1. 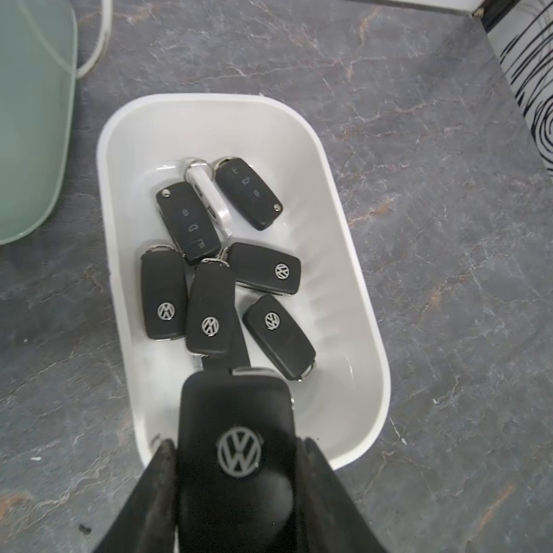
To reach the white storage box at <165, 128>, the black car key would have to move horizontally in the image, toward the left.
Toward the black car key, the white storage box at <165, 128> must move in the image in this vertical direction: down.
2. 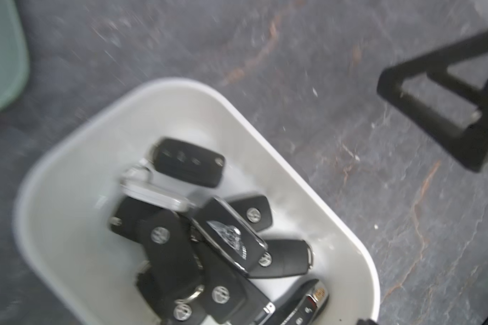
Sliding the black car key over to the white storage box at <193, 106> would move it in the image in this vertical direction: up.
